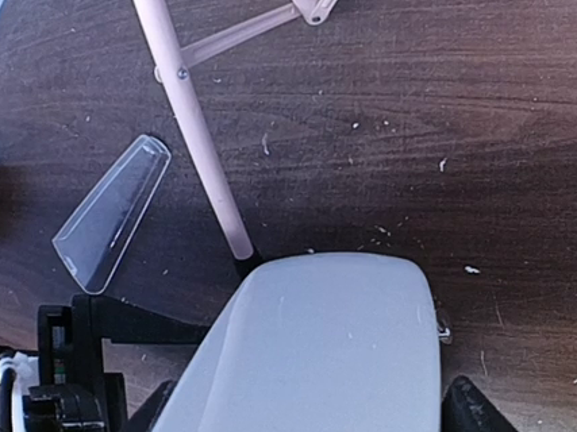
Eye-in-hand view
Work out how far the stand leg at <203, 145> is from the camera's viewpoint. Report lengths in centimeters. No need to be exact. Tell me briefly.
Around 23 centimetres.
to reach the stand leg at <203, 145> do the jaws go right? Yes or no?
No.
